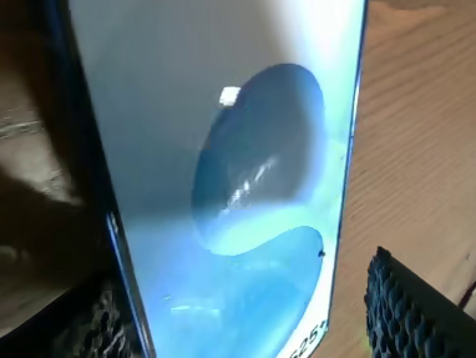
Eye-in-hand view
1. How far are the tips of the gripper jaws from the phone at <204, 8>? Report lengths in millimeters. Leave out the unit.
62
